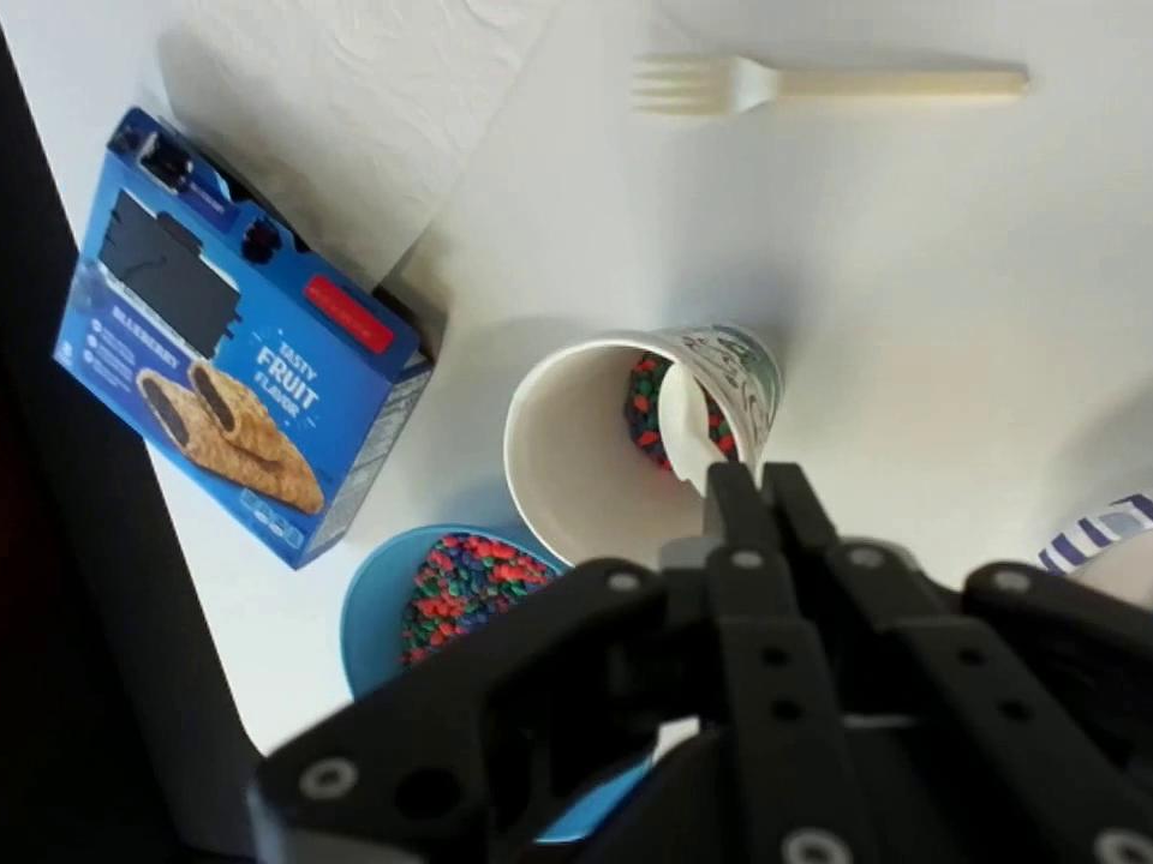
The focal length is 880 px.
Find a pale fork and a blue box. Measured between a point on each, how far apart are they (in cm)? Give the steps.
Pale fork: at (694, 85), depth ≈ 36.8 cm
Blue box: at (256, 364), depth ≈ 46.0 cm
Difference across the image ≈ 24.4 cm
Depth difference = 46.0 − 36.8 = 9.2 cm
Straight-line distance = √(difference across the image² + depth difference²) = √(24.4² + 9.2²) = 26.1 cm
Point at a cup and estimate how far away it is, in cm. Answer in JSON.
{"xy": [603, 505], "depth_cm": 34.1}
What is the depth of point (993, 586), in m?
0.120
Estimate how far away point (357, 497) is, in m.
0.503
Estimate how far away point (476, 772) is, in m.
0.089
